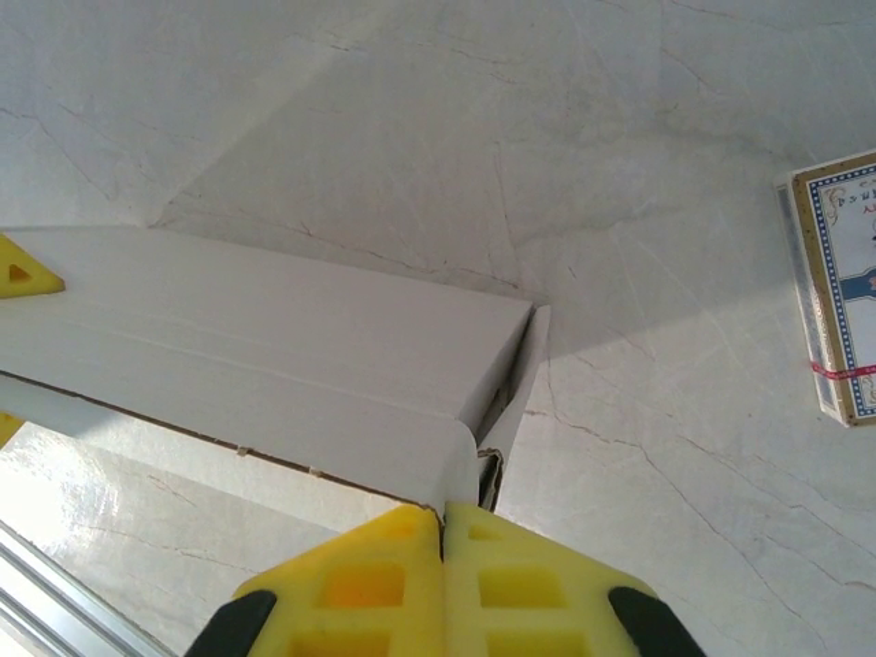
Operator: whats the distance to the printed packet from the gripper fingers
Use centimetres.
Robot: 16.3
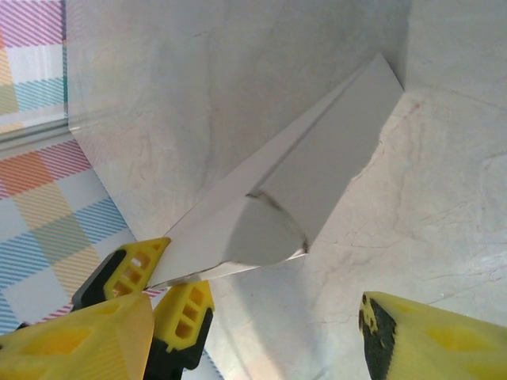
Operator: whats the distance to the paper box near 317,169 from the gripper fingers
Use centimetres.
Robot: 5.4
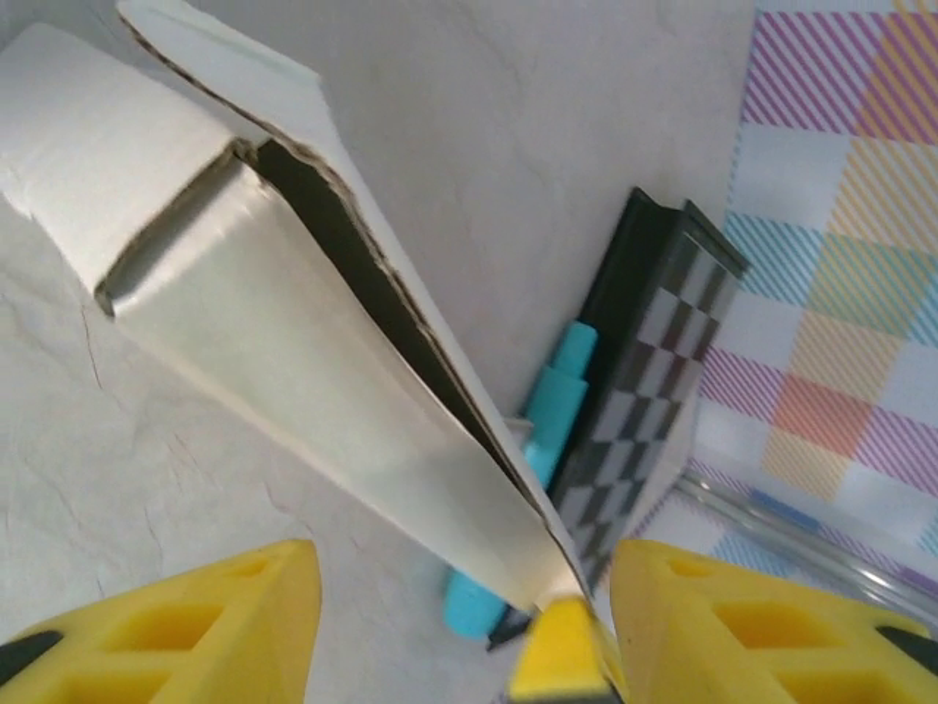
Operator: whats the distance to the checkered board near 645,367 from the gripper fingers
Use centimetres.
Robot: 37.0
